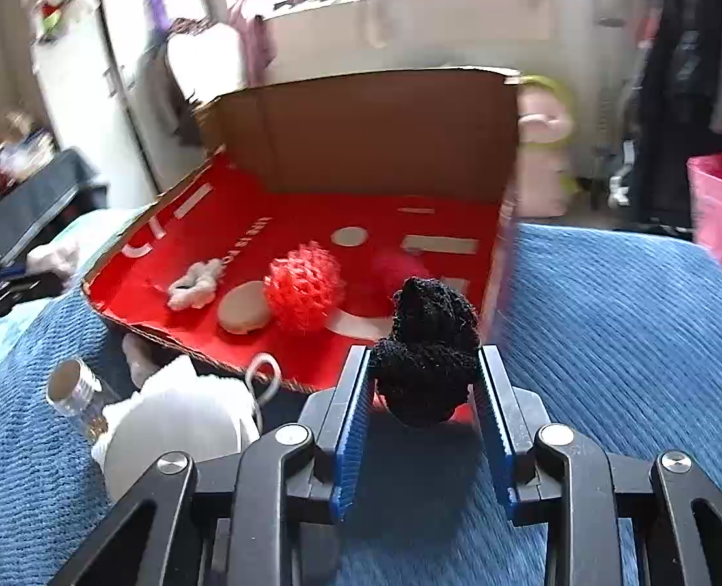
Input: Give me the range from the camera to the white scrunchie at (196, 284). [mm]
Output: 349 millimeters
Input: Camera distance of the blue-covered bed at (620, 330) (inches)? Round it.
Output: 10 inches
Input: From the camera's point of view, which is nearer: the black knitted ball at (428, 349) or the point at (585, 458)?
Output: the point at (585, 458)
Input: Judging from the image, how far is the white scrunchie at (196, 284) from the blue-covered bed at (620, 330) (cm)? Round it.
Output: 35 centimeters
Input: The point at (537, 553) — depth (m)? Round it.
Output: 0.16 meters
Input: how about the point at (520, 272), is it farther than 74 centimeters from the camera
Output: no
